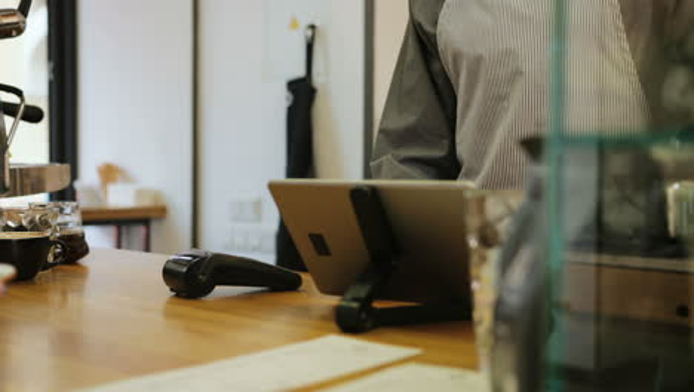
the tablet stand at pixel column 380, row 276 observed depth - 1.26 m
the barcode scanner z distance from camera - 1.43 m
estimated depth of the tablet - 1.25 m
